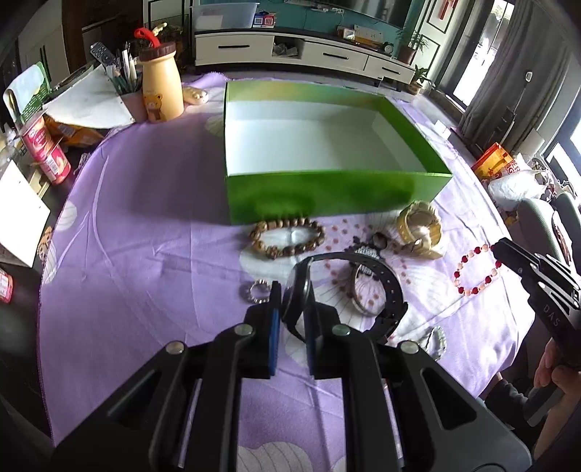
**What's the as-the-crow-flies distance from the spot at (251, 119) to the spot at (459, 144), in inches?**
83.1 in

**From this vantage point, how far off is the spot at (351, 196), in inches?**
8.8 in

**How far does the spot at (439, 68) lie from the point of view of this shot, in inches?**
68.0 in

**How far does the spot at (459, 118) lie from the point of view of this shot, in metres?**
1.817 m

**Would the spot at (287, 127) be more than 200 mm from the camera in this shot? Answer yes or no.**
yes

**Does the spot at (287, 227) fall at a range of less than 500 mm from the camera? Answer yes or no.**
yes

